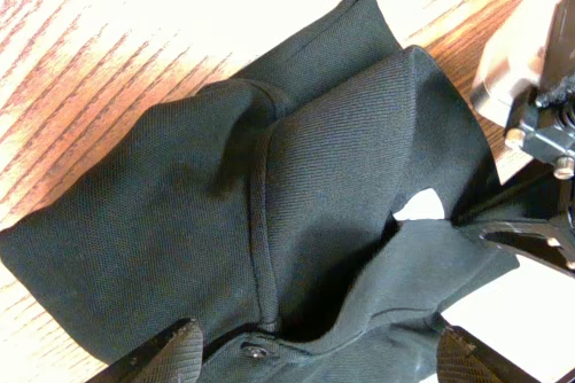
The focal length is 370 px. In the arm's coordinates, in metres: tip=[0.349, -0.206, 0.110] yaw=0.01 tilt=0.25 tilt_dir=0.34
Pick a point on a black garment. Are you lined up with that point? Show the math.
Black garment: at (223, 227)
Going straight down, the gripper lands at: (283, 230)
Error right in the image ≈ -0.024 m
Error up in the image ≈ -0.001 m
Image right, in the arm's axes = (cos(yaw), sin(yaw)) = (cos(0.01), sin(0.01)) = (1.000, 0.010)
Image up, in the arm's axes = (-sin(yaw), cos(yaw)) = (-0.010, 1.000)
Move = error right × image right + error up × image up = -0.024 × (1.000, 0.010) + (-0.001) × (-0.010, 1.000) = (-0.024, -0.001) m
Goal = tip + move = (0.349, -0.206) + (-0.024, -0.001) = (0.325, -0.207) m
Distance to move = √((-0.024)² + (-0.001)²) = 0.024 m
Lined up (within 0.02 m)? 0.024 ≥ 0.02, so no
